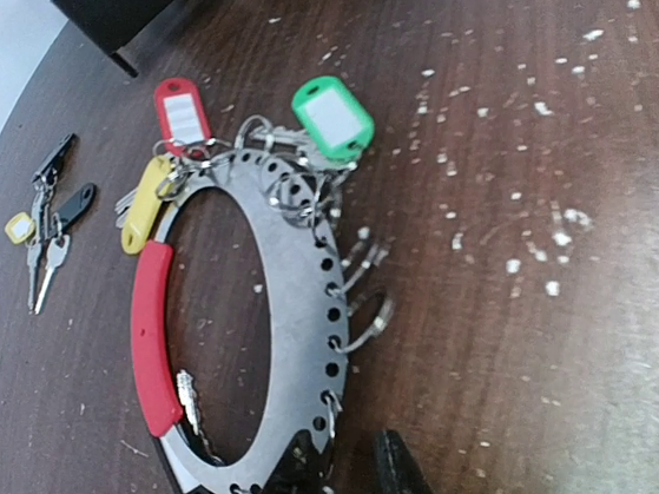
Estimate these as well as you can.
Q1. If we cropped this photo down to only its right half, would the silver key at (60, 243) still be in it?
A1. no

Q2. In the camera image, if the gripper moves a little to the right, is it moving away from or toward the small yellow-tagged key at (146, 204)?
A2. away from

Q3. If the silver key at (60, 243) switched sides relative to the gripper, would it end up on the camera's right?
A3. yes

